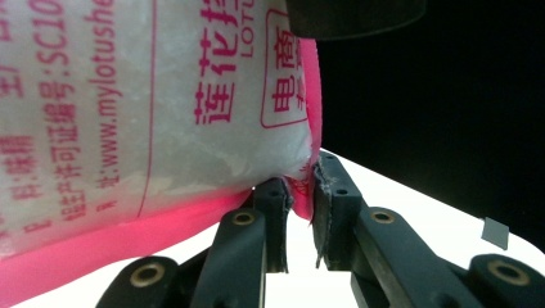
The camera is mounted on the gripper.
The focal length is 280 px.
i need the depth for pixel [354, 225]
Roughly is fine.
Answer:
Roughly 8cm.
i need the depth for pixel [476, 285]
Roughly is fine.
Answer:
Roughly 6cm.
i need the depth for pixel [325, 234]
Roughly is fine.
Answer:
Roughly 8cm.
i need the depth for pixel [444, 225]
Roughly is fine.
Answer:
Roughly 27cm.
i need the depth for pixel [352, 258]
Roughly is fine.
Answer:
Roughly 8cm.
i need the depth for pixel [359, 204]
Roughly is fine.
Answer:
Roughly 7cm.
